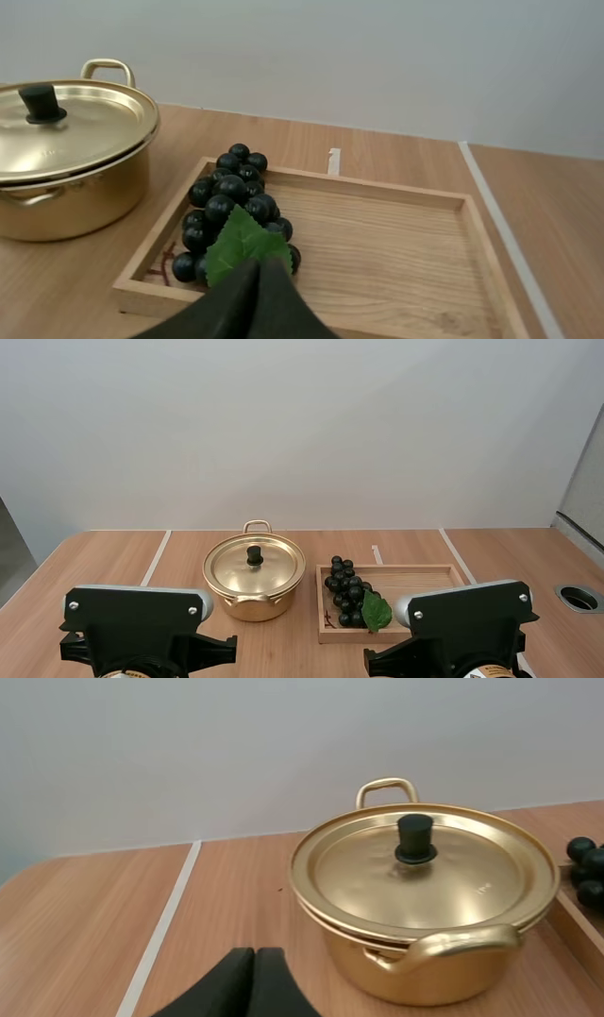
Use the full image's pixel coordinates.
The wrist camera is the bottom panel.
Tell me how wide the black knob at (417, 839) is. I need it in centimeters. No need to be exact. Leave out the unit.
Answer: 2
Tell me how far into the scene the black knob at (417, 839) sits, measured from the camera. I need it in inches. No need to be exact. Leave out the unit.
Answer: 10
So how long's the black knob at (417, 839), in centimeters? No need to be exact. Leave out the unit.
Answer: 3
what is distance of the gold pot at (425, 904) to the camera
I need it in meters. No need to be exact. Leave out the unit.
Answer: 0.24
